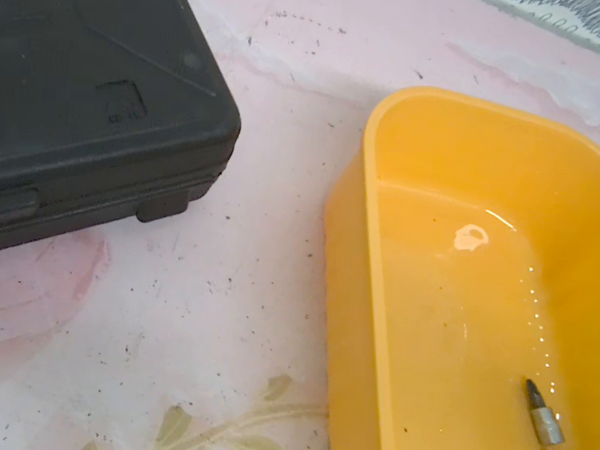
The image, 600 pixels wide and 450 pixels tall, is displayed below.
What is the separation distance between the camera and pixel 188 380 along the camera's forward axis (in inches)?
9.75

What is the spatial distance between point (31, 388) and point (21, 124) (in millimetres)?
107

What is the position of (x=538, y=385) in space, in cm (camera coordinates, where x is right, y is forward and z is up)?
(12.7, 33.5, -8.6)

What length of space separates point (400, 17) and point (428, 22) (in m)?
0.024

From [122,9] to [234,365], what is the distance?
167mm

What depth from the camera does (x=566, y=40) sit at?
0.522 metres

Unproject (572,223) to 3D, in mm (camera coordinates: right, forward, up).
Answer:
(148, 359, -2)

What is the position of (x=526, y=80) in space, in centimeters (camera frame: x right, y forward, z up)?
(16.0, 47.4, 9.8)

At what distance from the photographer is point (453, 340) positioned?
0.324m

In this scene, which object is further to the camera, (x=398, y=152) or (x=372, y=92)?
(x=372, y=92)

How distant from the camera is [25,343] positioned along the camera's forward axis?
0.220 metres

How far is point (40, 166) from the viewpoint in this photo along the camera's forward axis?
0.196 metres

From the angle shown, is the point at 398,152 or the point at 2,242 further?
the point at 398,152

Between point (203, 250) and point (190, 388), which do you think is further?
point (203, 250)

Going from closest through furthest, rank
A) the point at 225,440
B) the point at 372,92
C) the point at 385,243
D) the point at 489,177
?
the point at 225,440 < the point at 385,243 < the point at 489,177 < the point at 372,92

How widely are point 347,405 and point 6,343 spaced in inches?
6.09

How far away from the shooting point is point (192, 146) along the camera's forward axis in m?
0.236

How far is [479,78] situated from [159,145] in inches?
11.73

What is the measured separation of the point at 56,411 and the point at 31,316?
44 millimetres

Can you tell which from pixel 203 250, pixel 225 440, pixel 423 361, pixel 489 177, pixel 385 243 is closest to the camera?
pixel 225 440

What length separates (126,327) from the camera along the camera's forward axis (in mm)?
245

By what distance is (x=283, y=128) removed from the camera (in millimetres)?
348

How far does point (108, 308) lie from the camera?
246 mm
